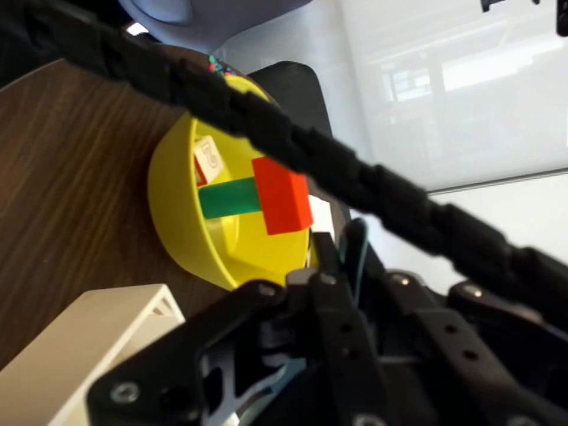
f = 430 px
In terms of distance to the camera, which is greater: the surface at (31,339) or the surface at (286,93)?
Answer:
the surface at (286,93)
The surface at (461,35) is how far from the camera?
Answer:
1.68m
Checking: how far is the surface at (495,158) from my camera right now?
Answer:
1.75m
